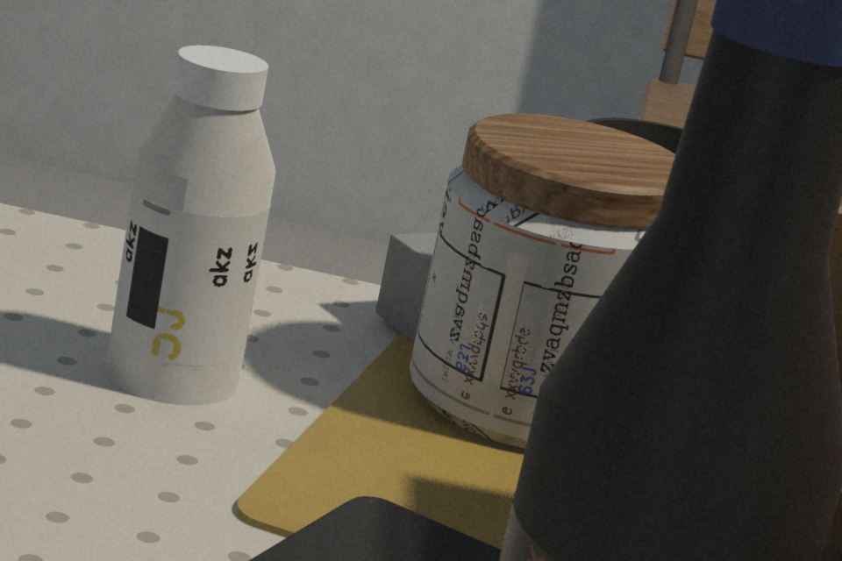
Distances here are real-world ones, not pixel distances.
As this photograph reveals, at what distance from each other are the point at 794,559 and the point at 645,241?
0.211 feet

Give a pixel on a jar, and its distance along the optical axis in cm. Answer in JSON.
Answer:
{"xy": [526, 259], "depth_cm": 65.2}

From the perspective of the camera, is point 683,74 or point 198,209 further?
point 683,74

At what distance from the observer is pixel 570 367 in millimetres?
364

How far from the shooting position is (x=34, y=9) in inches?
128.97

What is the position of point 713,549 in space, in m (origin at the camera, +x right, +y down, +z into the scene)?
(0.052, 0.048, 0.349)

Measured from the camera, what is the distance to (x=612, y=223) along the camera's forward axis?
650 millimetres

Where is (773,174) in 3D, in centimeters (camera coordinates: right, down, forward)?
(6.1, -1.8, 34.0)

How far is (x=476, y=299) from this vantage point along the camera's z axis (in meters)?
0.67

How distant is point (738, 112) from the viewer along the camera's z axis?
1.114 feet

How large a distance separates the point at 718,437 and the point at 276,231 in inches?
115.63

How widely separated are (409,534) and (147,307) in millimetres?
130

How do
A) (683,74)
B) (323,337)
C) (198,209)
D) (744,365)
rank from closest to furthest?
1. (744,365)
2. (198,209)
3. (323,337)
4. (683,74)

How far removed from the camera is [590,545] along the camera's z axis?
1.166 feet

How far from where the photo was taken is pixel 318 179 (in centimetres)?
329.6

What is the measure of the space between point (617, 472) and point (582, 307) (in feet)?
1.01

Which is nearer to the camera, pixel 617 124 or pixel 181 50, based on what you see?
pixel 181 50

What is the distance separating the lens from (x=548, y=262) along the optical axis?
0.65 meters
